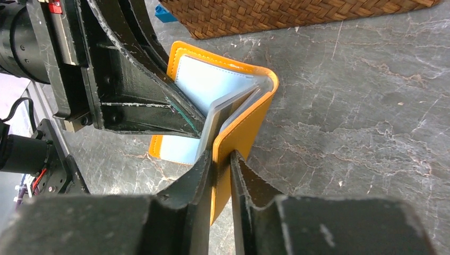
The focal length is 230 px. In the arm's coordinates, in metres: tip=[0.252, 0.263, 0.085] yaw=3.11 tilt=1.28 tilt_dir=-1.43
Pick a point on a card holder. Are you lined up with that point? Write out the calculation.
Card holder: pixel (172, 148)
Where the gripper would land if lowered straight down: (262, 171)
Gap right in the image ≈ -0.053 m
Gap up in the image ≈ 0.013 m
Image right, in the arm's axes = (cos(yaw), sin(yaw)) = (cos(3.11), sin(3.11)) = (-1.000, 0.032)
Image up, in the arm's axes = (-sin(yaw), cos(yaw)) = (-0.032, -1.000)
Move = gap right * image right + gap up * image up = -0.053 * (-1.000, 0.032) + 0.013 * (-0.032, -1.000) = (0.053, -0.015) m
Goal = tip + move = (0.252, 0.263) + (0.053, -0.015) = (0.305, 0.248) m
Length of the move = sqrt(0.053^2 + (-0.015)^2) = 0.055 m
Lined up (within 0.02 m)? 0.055 >= 0.02, so no
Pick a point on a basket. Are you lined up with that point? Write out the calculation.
Basket: pixel (214, 18)
Where the gripper would land if lowered straight down: (262, 171)
Gap right in the image ≈ -0.033 m
Gap up in the image ≈ 0.168 m
Image right, in the arm's axes = (cos(yaw), sin(yaw)) = (cos(3.11), sin(3.11)) = (-1.000, 0.032)
Image up, in the arm's axes = (-sin(yaw), cos(yaw)) = (-0.032, -1.000)
Move = gap right * image right + gap up * image up = -0.033 * (-1.000, 0.032) + 0.168 * (-0.032, -1.000) = (0.028, -0.169) m
Goal = tip + move = (0.252, 0.263) + (0.028, -0.169) = (0.280, 0.094) m
Length of the move = sqrt(0.028^2 + (-0.169)^2) = 0.171 m
Lined up (within 0.02 m)? 0.171 >= 0.02, so no
